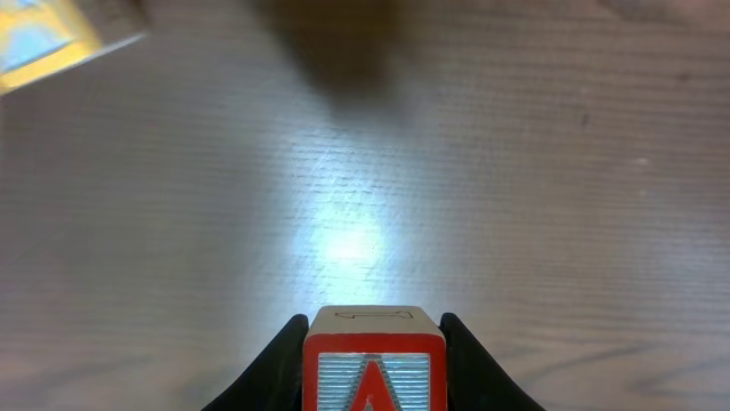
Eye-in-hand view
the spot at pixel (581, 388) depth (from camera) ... 25.6 cm
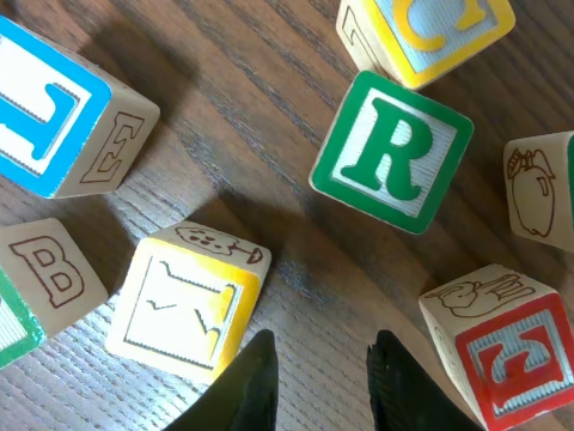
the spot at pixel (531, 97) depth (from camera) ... 11.3 cm
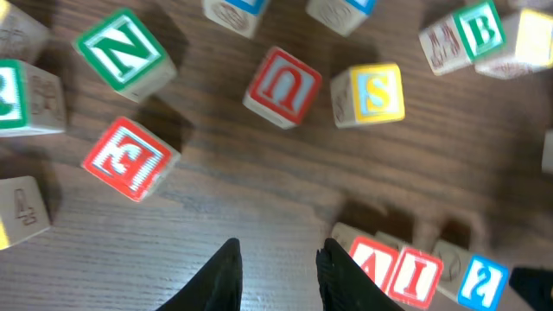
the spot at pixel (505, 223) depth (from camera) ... 20.8 cm
